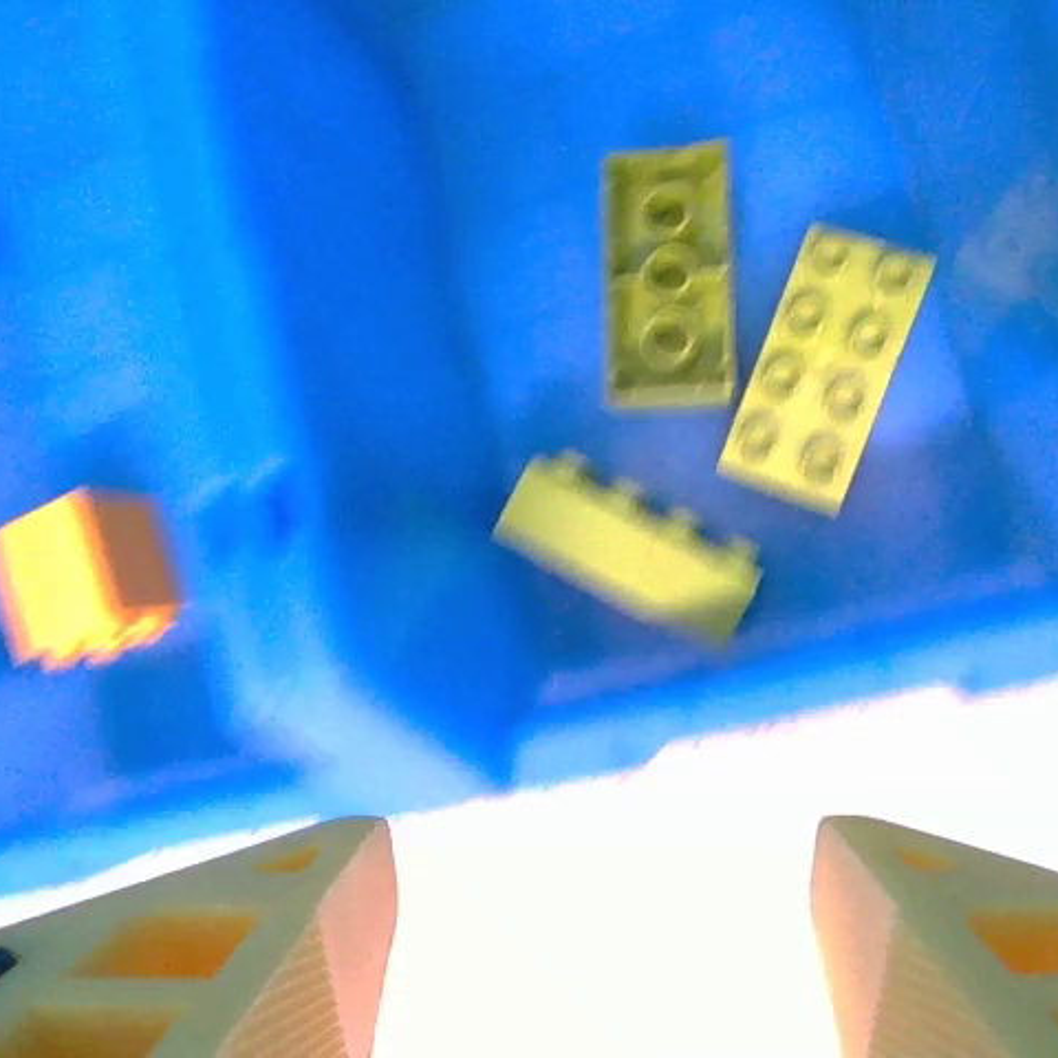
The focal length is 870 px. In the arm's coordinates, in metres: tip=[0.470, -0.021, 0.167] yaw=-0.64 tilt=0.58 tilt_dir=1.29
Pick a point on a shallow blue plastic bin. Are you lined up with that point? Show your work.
Shallow blue plastic bin: pixel (829, 662)
Where the gripper would land: (701, 731)
Error right in the image ≈ 0.027 m
Error up in the image ≈ 0.015 m
Image right, in the arm's axes = (cos(yaw), sin(yaw)) = (cos(-0.64), sin(-0.64)) = (0.802, -0.597)
Image up, in the arm's axes = (-sin(yaw), cos(yaw)) = (0.597, 0.802)
Move = error right × image right + error up × image up = 0.027 × (0.802, -0.597) + 0.015 × (0.597, 0.802) = (0.031, -0.004) m
Goal = tip + move = (0.470, -0.021) + (0.031, -0.004) = (0.501, -0.025) m
Distance to move = √(0.031² + (-0.004)²) = 0.031 m
Lined up (within 0.02 m)? 0.031 ≥ 0.02, so no
